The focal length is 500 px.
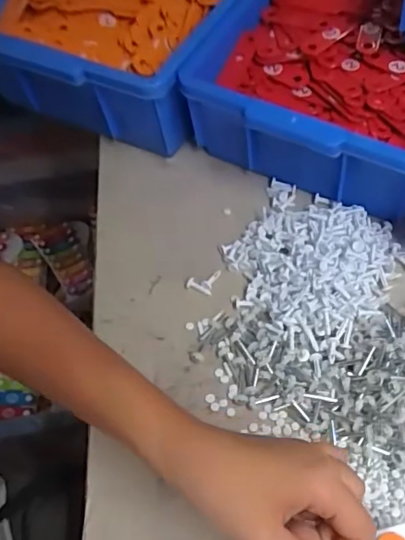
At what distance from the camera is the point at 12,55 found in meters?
0.519

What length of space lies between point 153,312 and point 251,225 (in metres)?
0.125

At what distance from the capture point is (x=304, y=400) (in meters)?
0.393

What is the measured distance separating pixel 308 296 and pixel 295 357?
2.17 inches

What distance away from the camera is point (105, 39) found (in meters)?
0.583

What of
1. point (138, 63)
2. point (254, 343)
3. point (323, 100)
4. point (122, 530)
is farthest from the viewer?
point (138, 63)

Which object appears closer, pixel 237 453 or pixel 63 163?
pixel 237 453

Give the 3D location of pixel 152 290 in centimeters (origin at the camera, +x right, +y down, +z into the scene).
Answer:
(-4.1, 2.3, 47.8)

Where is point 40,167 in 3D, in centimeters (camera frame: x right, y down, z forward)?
(-30.9, -19.3, 111.8)

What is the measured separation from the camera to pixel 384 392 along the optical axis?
37.2cm

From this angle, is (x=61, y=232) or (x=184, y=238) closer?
(x=184, y=238)

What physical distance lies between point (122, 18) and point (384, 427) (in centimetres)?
49.5

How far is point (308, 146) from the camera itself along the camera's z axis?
44.4cm

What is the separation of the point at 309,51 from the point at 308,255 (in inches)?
8.28

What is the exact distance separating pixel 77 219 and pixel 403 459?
3.189 ft

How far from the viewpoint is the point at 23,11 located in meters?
0.595

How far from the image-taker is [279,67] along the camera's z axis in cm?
51.9

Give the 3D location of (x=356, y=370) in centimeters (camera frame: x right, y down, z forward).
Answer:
(12.8, 8.5, 39.4)

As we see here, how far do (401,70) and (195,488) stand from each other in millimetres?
418

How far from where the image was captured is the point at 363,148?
0.419 metres

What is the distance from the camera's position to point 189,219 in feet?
1.710

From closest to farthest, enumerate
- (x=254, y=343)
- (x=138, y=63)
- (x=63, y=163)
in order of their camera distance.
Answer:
(x=254, y=343) → (x=138, y=63) → (x=63, y=163)

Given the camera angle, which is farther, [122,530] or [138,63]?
[138,63]
